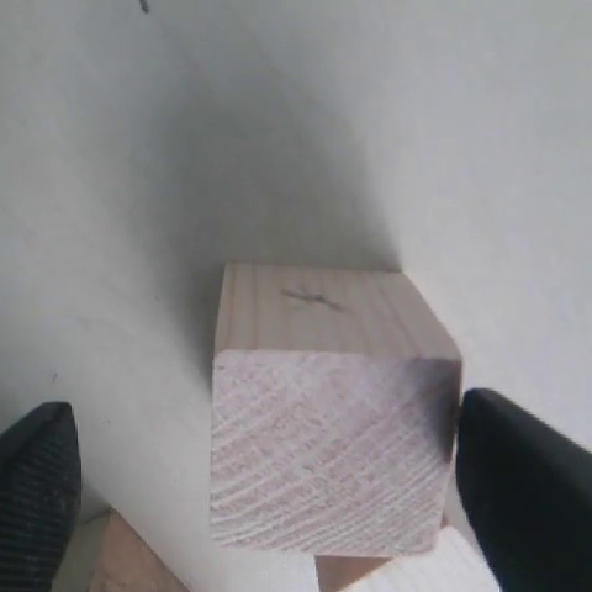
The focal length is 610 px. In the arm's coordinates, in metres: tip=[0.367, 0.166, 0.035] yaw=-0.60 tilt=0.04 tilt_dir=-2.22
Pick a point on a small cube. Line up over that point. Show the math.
Small cube: pixel (333, 418)
Where the gripper would land: (264, 436)
Offset right in the image ≈ 0.014 m
Offset up in the image ≈ 0.005 m
Image right, in the arm's axes = (cos(yaw), sin(yaw)) = (cos(-0.60), sin(-0.60)) = (0.825, -0.565)
Image up, in the arm's axes = (-sin(yaw), cos(yaw)) = (0.565, 0.825)
Move = offset right × image right + offset up × image up = 0.014 × (0.825, -0.565) + 0.005 × (0.565, 0.825) = (0.014, -0.004) m
New position = tip + move = (0.367, 0.166) + (0.014, -0.004) = (0.381, 0.162) m
Length of the move = √(0.014² + (-0.004)²) = 0.015 m
Lined up already (within 0.02 m)? 0.015 < 0.02, so yes
